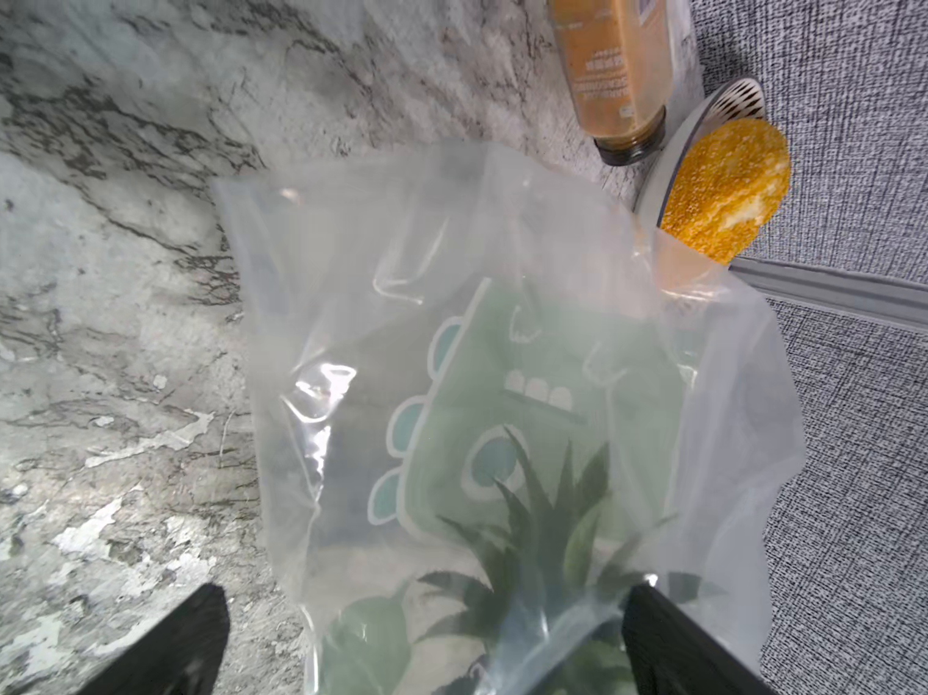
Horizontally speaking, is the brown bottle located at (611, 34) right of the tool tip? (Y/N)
Y.

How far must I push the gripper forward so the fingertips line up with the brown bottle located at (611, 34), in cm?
20.2

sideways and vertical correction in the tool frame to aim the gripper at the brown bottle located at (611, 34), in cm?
right: 10.2 / up: 13.9

